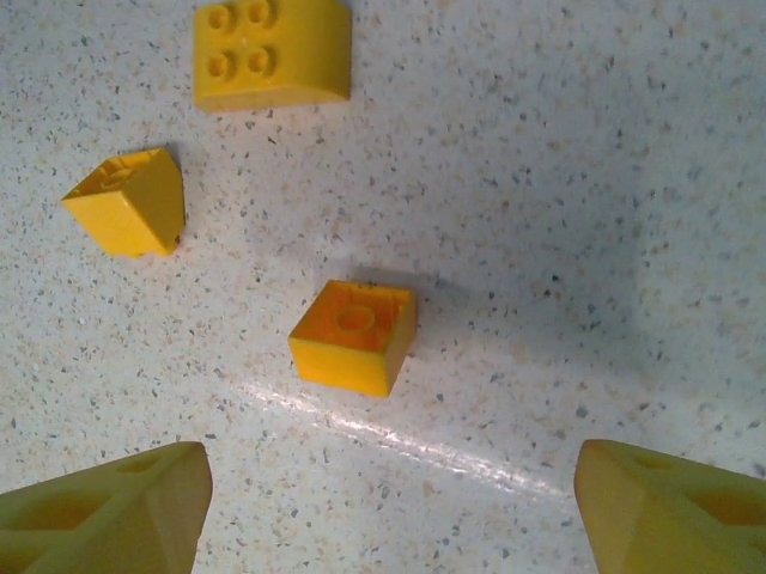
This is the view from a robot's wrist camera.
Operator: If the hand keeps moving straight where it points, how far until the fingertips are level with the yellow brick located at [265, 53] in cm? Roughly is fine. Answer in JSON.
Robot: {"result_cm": 10}
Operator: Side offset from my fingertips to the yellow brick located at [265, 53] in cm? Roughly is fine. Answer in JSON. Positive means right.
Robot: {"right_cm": -4}
